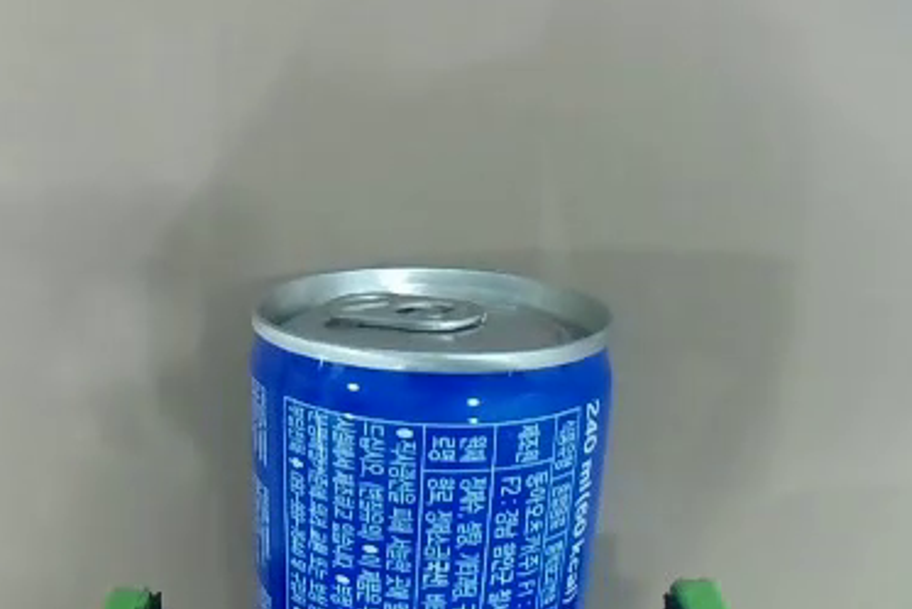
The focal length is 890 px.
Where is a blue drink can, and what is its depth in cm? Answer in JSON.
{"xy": [429, 487], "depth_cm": 10.7}
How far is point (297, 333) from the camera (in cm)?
11.5
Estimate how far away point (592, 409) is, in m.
0.11
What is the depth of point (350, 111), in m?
0.14
